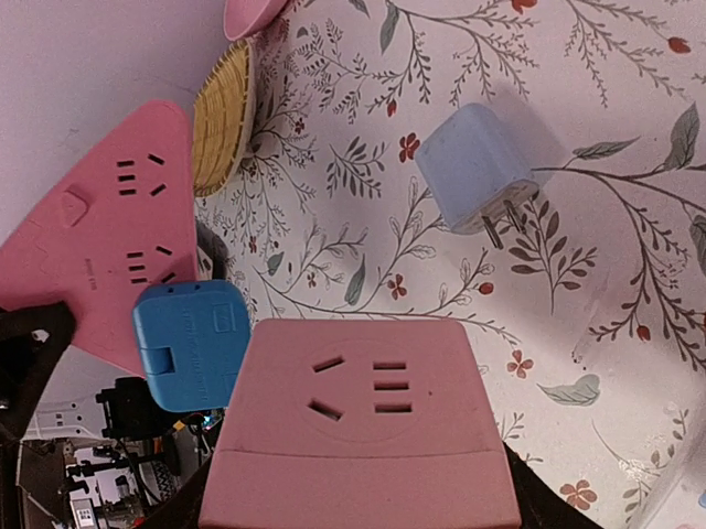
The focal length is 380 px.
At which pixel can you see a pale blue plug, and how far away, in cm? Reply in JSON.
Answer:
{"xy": [485, 182], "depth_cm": 13.8}

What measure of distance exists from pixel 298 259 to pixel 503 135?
19.3 centimetres

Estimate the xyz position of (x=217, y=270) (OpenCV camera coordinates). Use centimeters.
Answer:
(-16.6, 1.0, 43.7)

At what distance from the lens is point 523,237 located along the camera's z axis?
153 mm

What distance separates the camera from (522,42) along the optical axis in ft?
0.48

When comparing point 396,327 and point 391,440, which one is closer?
point 391,440

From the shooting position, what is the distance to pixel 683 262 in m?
0.10

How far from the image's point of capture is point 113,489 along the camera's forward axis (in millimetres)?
2675

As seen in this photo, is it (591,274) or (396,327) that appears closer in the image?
(396,327)

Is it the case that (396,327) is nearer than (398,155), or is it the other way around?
(396,327)

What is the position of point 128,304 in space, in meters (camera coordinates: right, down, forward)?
(-0.108, 0.020, 0.157)

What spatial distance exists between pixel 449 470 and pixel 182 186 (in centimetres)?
14.9

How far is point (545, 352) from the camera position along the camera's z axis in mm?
144

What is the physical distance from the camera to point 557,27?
0.431 feet

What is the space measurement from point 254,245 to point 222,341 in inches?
8.11

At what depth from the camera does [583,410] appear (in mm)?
128

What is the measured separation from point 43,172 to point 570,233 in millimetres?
631

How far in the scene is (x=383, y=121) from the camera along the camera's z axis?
0.22m

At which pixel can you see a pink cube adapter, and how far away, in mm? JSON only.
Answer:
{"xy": [359, 435], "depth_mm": 70}
